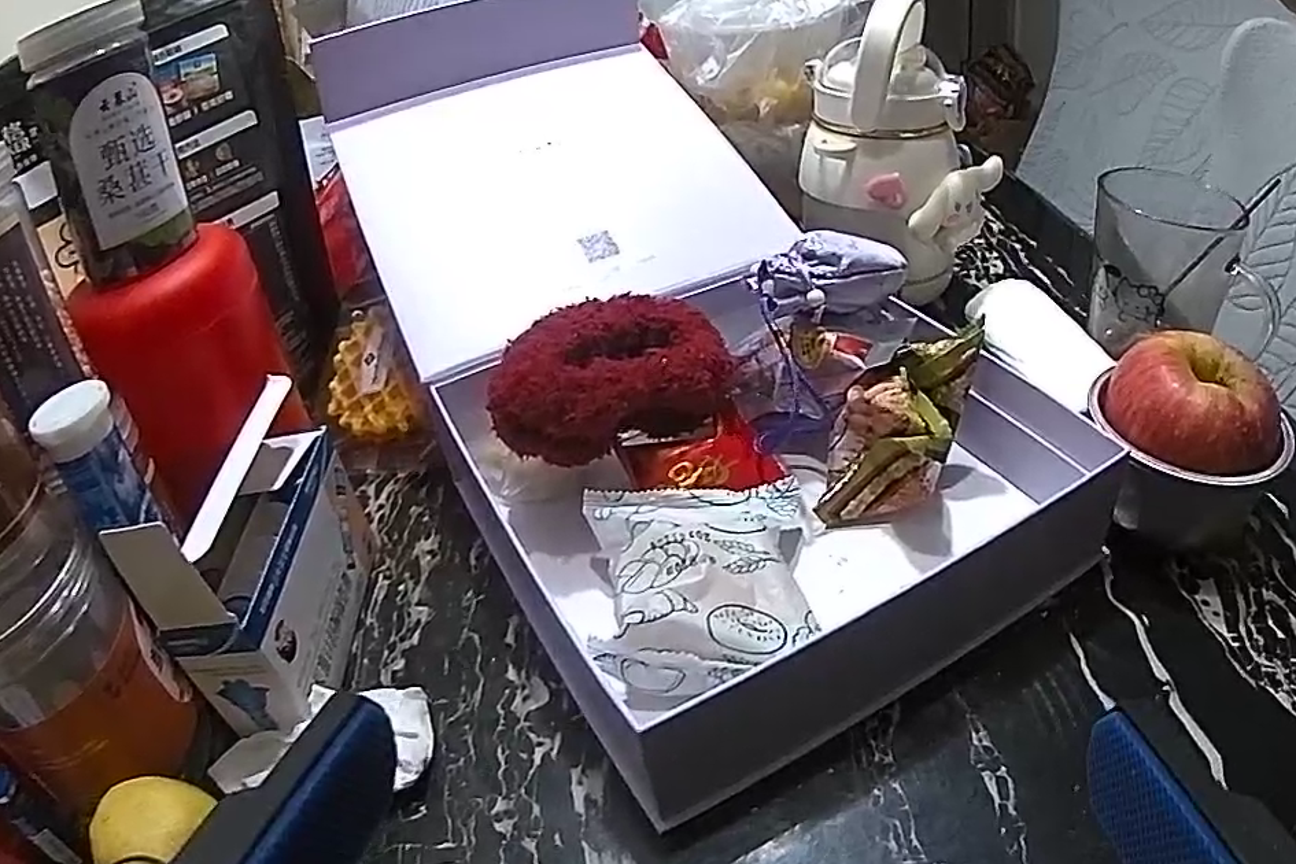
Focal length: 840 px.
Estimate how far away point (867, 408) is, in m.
0.35
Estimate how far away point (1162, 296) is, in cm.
38.8
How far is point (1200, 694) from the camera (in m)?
0.28
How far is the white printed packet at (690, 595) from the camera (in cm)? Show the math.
Real size ≈ 6.7 cm
Opposite edges: (612, 605), (797, 582)
Size in pixels = sqrt((797 - 612)^2 + (605 - 582)^2) = 186 px
Distance from the camera = focal length * real size / size in pixels = 840 * 6.7 / 186 = 30.3 cm
